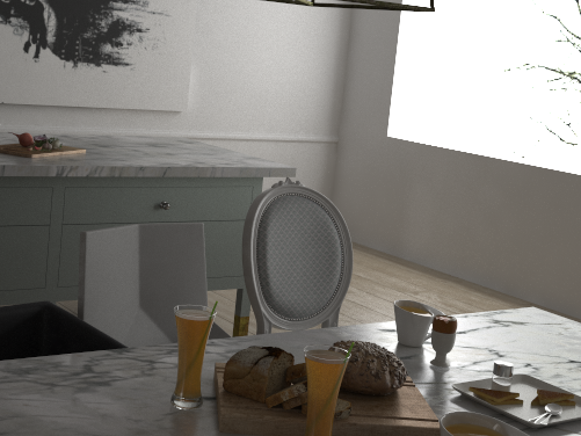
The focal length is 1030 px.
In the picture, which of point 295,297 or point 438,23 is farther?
point 438,23

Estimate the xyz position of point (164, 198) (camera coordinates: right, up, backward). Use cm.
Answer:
(-46, 7, -372)

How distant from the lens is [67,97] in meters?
5.37

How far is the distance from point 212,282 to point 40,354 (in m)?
1.73

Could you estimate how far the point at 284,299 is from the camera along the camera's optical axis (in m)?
2.74

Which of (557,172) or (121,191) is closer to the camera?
(121,191)

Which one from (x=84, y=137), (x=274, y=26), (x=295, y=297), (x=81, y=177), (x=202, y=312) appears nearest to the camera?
(x=202, y=312)

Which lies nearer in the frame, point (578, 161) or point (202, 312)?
point (202, 312)

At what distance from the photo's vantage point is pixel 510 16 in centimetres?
593

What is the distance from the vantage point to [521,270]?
5403 mm

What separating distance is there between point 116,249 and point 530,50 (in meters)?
4.02

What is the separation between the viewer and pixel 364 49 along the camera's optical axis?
249 inches

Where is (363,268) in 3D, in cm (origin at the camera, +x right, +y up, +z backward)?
(40, -27, -571)

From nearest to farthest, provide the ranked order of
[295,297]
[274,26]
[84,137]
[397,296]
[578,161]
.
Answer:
1. [295,297]
2. [84,137]
3. [397,296]
4. [578,161]
5. [274,26]

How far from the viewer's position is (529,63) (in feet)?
19.1

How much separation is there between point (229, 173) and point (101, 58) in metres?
1.98

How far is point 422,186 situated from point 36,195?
3.01 metres

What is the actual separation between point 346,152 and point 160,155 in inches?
109

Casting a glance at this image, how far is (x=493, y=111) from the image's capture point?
606 centimetres

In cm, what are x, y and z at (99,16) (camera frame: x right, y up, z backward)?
(-102, 107, -538)

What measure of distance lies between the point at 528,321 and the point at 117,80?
11.4 feet

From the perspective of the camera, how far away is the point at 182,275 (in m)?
2.49

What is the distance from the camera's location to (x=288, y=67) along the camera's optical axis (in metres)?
6.22
